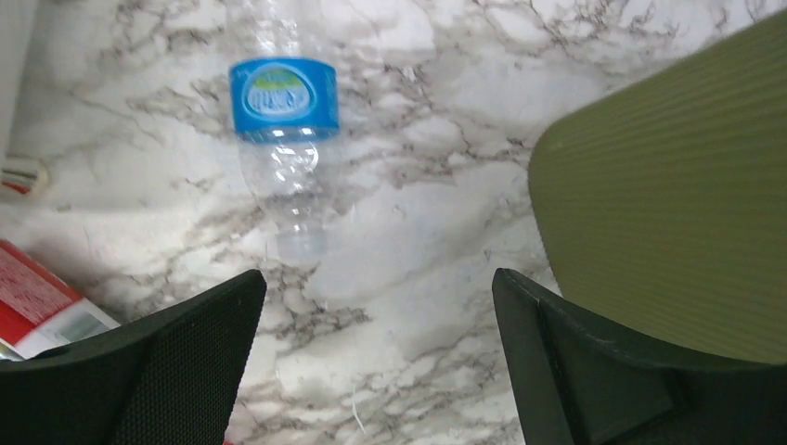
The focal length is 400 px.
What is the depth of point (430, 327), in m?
0.312
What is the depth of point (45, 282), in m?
0.226
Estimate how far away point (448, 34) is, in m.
0.307
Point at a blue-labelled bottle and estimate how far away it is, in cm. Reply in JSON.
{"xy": [282, 74], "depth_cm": 22.4}
